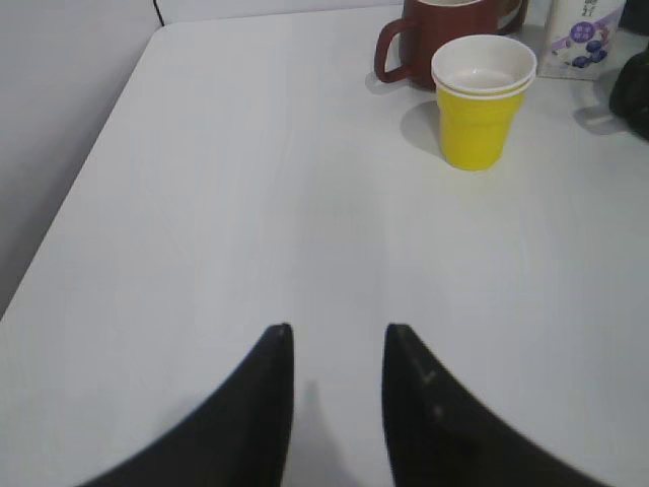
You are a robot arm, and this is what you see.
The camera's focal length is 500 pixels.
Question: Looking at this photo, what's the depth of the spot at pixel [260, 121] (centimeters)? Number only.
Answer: 47.1

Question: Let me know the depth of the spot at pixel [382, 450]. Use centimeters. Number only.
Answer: 26.3

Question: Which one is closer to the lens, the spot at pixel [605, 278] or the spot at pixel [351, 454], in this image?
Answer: spot at pixel [351, 454]

